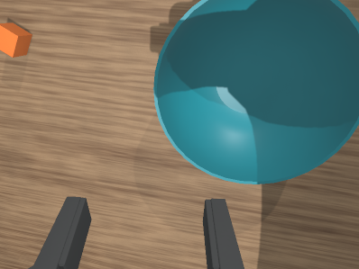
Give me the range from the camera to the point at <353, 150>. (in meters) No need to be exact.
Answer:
0.31 meters
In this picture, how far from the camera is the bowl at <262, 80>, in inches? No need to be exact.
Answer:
12 inches
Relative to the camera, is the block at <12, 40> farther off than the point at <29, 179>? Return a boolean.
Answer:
false
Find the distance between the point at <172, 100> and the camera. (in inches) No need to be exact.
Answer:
11 inches
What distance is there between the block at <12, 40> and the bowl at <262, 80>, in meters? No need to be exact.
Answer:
0.27 meters
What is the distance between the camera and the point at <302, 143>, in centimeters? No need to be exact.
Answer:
28 centimeters
